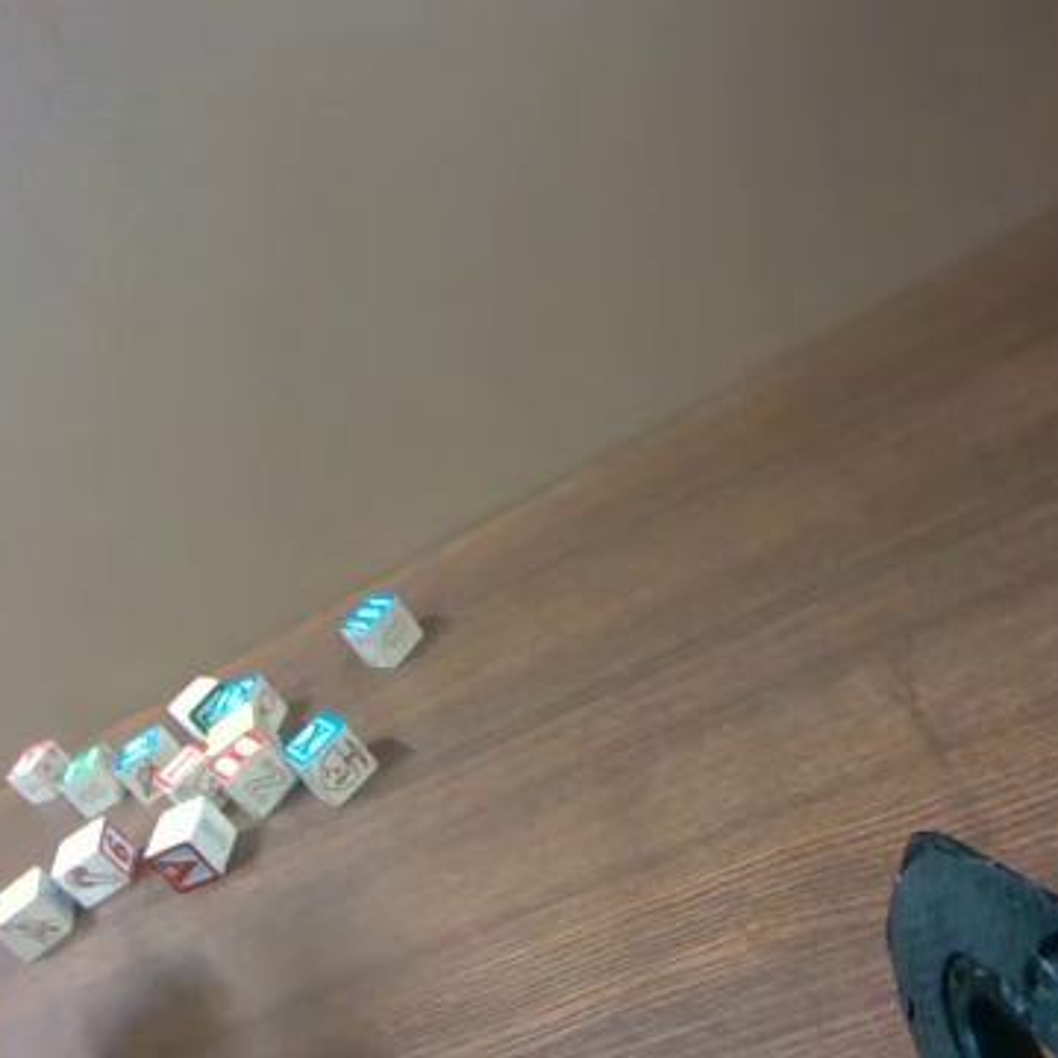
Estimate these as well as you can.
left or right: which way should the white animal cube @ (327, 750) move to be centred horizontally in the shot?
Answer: right
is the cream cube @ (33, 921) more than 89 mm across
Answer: no
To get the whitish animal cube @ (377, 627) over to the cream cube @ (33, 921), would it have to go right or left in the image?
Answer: left
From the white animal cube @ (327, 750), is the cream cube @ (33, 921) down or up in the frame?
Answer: down
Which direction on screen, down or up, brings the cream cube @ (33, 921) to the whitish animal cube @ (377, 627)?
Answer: up
